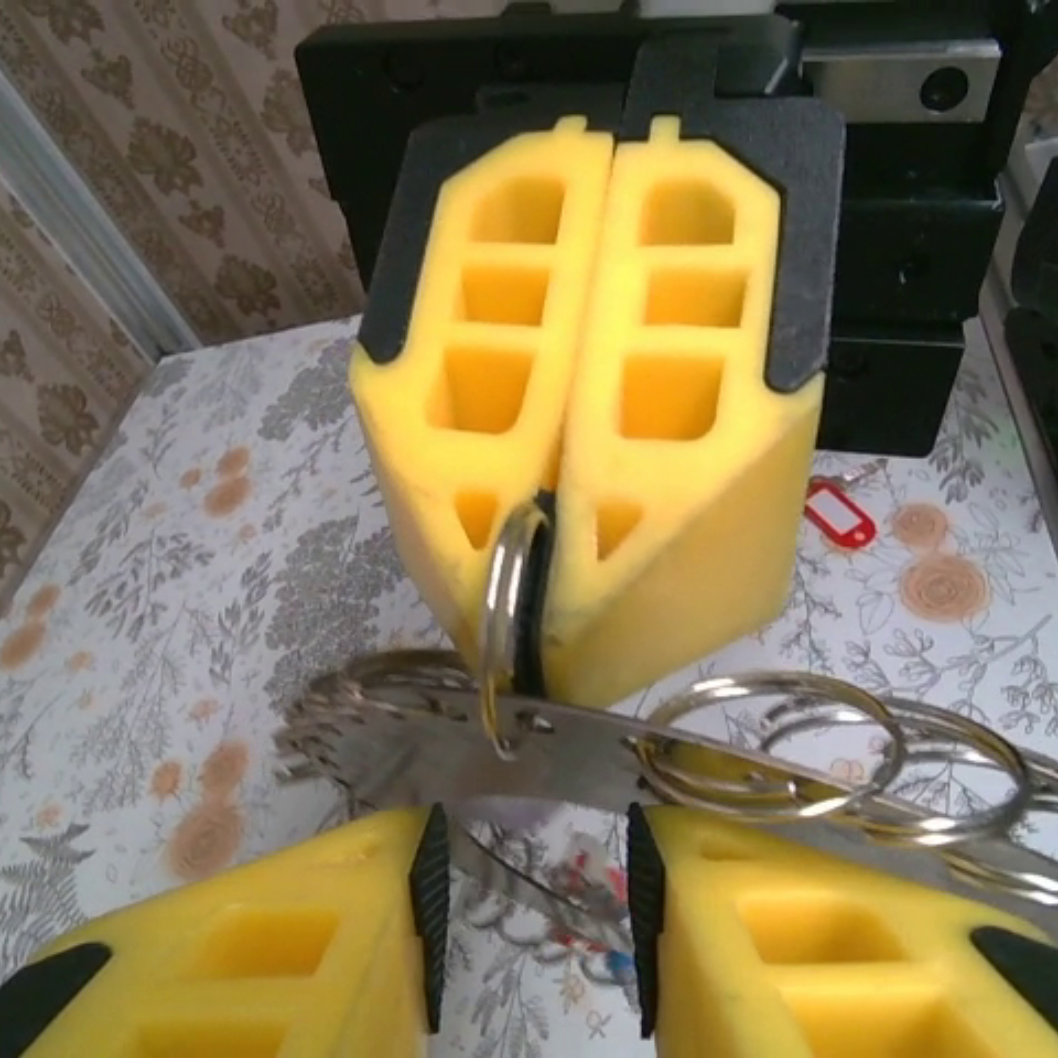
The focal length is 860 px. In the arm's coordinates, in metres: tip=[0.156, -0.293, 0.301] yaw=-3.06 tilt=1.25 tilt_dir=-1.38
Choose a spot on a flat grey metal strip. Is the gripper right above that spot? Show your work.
Flat grey metal strip: pixel (534, 761)
Going straight down, the gripper lands: below the picture
Offset right in the picture ~ 0.002 m
Offset up in the picture ~ 0.005 m
Picture right, in the arm's axes = (cos(yaw), sin(yaw)) = (cos(-3.06), sin(-3.06)) = (-0.997, -0.082)
Picture up, in the arm's axes = (-sin(yaw), cos(yaw)) = (0.082, -0.997)
Move = offset right * picture right + offset up * picture up = 0.002 * (-0.997, -0.082) + 0.005 * (0.082, -0.997) = (-0.002, -0.005) m
Goal = tip + move = (0.156, -0.293) + (-0.002, -0.005) = (0.154, -0.298) m
Distance to move = sqrt((-0.002)**2 + (-0.005)**2) = 0.005 m
Lined up (within 0.02 m)? 0.005 < 0.02, so yes
